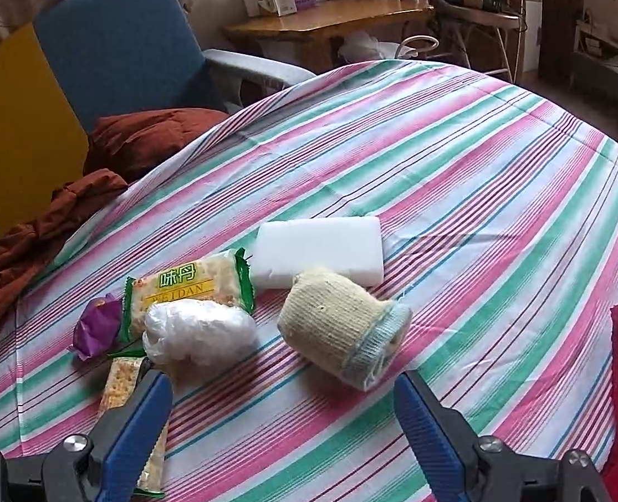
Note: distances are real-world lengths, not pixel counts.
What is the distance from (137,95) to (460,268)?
33.69 inches

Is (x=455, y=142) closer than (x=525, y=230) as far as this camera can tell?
No

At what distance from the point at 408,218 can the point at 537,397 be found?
17.5 centimetres

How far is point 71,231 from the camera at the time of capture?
12.94 inches

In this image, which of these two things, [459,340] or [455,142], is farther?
[455,142]

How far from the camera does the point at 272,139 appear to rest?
0.399 meters

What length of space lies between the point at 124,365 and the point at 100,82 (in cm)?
80.0

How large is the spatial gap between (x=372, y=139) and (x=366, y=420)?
0.296 meters

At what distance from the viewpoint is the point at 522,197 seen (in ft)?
0.917

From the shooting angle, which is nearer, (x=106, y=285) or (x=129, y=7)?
(x=106, y=285)

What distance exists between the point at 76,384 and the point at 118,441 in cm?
21.6

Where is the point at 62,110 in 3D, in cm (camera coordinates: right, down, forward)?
(-60.7, -37.5, 64.3)

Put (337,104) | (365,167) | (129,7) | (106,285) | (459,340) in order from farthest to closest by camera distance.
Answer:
(129,7) → (337,104) → (365,167) → (106,285) → (459,340)

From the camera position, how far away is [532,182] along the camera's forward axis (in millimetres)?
292

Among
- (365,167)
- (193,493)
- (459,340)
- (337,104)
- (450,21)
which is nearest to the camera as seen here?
(193,493)

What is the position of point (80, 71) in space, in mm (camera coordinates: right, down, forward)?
(-557, -472, 629)

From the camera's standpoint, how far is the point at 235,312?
0.692 ft

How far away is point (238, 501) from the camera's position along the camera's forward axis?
0.154 meters

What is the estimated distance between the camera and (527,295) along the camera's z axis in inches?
8.33

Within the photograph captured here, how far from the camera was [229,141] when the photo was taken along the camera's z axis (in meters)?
0.415

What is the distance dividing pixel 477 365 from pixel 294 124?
347 mm

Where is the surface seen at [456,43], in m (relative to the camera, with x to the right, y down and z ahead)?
(0.709, -0.984, 1.279)

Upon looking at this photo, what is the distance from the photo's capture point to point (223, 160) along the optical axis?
1.267ft
